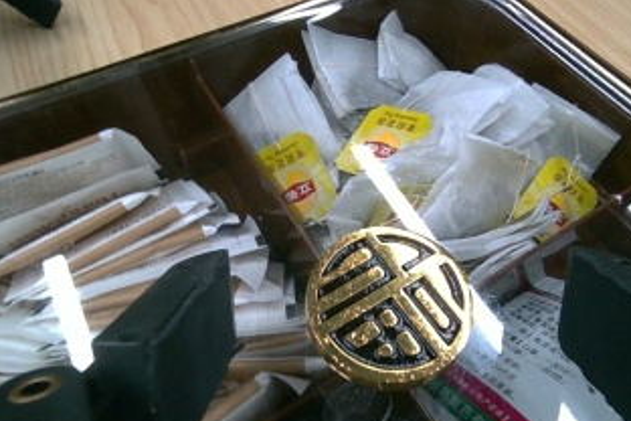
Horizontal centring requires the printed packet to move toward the left.
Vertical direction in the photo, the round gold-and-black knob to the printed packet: down.
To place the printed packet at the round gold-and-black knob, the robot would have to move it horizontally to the left in the image.
